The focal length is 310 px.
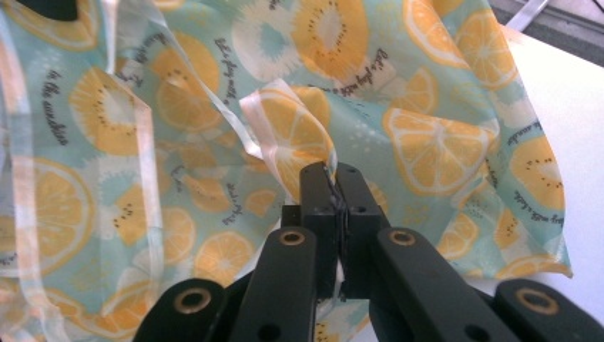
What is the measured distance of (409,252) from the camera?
6.8 centimetres

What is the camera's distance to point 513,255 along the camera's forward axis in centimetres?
21.9

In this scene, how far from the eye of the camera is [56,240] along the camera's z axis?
0.531 feet

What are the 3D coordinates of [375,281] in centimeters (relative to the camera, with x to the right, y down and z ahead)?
(1.9, 2.8, 7.9)

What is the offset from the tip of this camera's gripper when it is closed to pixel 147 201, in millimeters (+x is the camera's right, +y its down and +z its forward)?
(-98, 9, 66)

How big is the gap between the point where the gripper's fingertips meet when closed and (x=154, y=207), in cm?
11.5

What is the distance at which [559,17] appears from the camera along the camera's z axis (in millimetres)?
1290

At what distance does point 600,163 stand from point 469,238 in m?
0.16

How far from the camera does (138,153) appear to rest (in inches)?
7.10

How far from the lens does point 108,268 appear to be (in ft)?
0.56

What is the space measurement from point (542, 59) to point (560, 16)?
4.392ft

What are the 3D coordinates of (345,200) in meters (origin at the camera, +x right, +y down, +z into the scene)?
(0.013, 0.008, 0.089)

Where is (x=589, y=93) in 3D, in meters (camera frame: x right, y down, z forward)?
(0.294, -0.080, 0.313)

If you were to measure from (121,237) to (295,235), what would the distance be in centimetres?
14.1

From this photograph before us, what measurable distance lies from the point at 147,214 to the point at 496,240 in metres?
0.24

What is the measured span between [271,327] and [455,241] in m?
0.21

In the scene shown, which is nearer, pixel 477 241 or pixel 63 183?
pixel 63 183

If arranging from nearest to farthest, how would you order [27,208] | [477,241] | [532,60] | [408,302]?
[408,302] → [27,208] → [477,241] → [532,60]

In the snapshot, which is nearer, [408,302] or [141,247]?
[408,302]

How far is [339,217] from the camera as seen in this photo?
8.7 centimetres

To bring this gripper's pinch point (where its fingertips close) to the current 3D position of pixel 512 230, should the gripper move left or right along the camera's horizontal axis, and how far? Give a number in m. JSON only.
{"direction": "right", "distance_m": 0.143}

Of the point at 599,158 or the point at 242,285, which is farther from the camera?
the point at 599,158

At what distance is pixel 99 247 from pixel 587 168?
385 millimetres

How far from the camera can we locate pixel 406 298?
0.06m

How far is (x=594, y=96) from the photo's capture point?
0.31 meters

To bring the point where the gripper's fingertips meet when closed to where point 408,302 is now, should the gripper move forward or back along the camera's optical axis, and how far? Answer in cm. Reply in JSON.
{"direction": "back", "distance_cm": 5.5}

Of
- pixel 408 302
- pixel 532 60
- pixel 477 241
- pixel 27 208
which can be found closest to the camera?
pixel 408 302
